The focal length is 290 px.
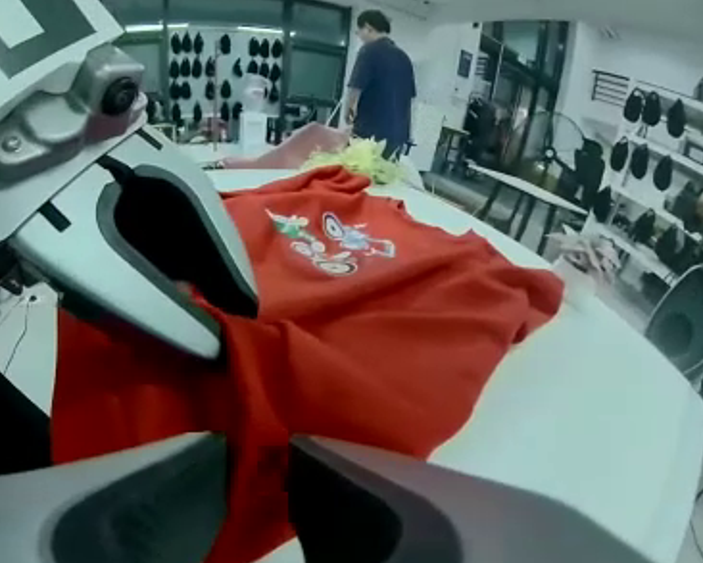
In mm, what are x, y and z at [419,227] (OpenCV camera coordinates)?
(96, -74, 419)

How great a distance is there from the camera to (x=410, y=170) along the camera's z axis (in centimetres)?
356.2

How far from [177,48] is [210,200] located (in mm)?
4607

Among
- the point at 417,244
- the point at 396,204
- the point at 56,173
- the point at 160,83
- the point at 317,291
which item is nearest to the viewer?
the point at 56,173

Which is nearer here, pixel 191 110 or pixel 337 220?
pixel 337 220

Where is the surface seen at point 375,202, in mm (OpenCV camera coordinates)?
(39, -121, 457)

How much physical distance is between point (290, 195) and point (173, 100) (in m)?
4.306

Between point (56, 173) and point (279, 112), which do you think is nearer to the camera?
point (56, 173)

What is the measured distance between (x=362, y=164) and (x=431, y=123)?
4560 mm

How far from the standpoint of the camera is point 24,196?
5.2 centimetres

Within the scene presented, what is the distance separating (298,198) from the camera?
0.335 m

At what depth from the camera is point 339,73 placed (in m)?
4.051

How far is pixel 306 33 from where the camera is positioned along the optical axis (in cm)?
351.7

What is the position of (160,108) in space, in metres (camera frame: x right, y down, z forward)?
(-2.427, -2.459, 3.063)

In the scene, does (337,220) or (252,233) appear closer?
(252,233)

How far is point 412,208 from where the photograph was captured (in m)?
0.540

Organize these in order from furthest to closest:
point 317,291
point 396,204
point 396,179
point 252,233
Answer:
point 396,179
point 396,204
point 252,233
point 317,291

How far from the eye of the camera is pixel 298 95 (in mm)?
3929

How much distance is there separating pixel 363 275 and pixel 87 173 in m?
0.208

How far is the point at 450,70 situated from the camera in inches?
174.42

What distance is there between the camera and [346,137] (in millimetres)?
1715

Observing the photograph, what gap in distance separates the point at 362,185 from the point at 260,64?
14.285 feet

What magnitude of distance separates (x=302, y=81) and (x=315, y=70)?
0.276m
